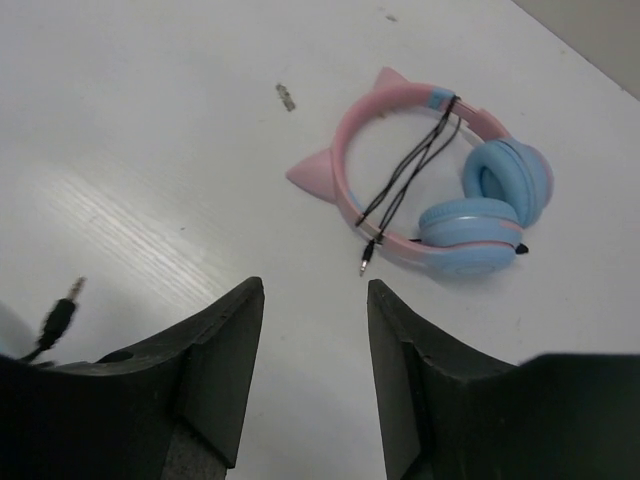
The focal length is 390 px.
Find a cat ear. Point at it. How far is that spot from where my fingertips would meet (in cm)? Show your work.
Where the fingertips would meet: at (313, 287), depth ≈ 14.9 cm
Cat ear: at (312, 174), depth ≈ 35.9 cm
Ahead = object depth - fingertip depth = 35.9 - 14.9 = 21.0 cm
Right of the fingertips ≈ -0.9 cm
Down from the fingertips ≈ -7.6 cm
Total distance = √(ahead² + right² + down²) = √(21.0² + (-0.9)² + (-7.6)²) = 22.4 cm
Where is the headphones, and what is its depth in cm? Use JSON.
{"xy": [472, 234], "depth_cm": 31.7}
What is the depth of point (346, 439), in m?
0.323
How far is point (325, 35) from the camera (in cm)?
41.6
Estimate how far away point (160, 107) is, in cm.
35.5
